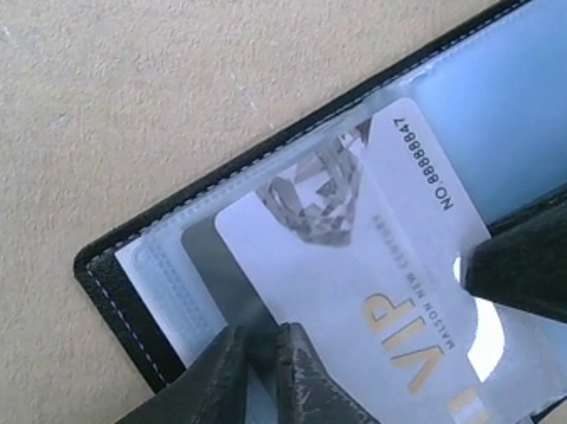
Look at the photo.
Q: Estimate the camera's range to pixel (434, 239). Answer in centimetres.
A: About 15.8 cm.
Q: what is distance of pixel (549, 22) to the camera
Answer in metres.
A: Maybe 0.170 m.
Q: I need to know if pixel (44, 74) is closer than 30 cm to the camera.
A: Yes
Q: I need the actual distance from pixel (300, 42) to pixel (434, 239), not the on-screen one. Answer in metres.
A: Straight line: 0.057 m.
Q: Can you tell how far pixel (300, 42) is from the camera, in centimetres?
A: That's 15.8 cm.
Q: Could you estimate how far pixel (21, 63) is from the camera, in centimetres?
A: About 14.1 cm from the camera.
